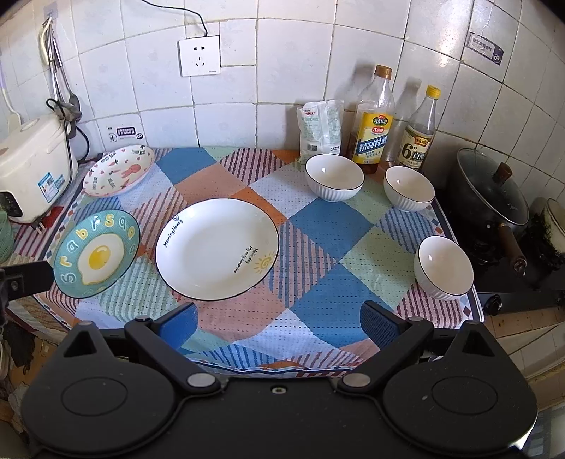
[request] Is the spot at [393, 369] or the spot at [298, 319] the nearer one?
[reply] spot at [393, 369]
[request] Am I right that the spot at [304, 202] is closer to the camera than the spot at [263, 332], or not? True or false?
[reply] false
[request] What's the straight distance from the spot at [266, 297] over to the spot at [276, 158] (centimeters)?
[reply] 35.6
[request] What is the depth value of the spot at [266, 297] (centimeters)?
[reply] 38.6
